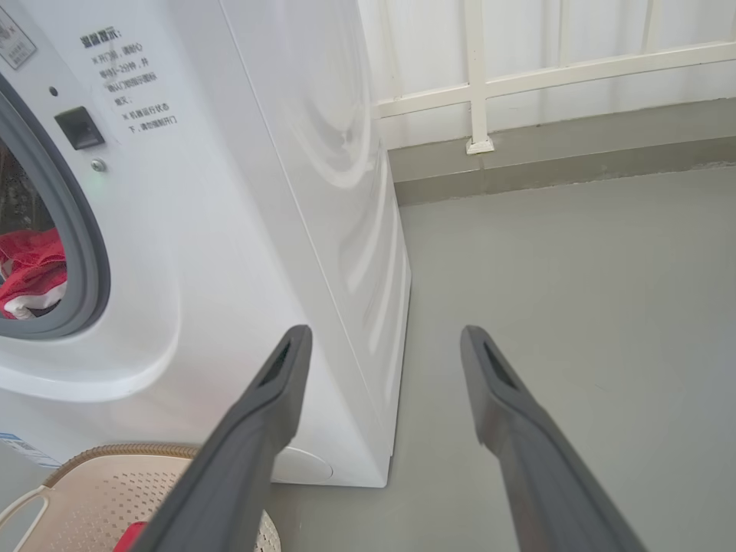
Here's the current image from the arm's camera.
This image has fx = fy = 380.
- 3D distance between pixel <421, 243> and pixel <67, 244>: 761 millimetres
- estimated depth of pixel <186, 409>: 386 millimetres
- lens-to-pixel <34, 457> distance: 579 millimetres
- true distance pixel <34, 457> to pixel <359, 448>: 578 millimetres
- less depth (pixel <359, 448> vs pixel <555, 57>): Pixel <359, 448>
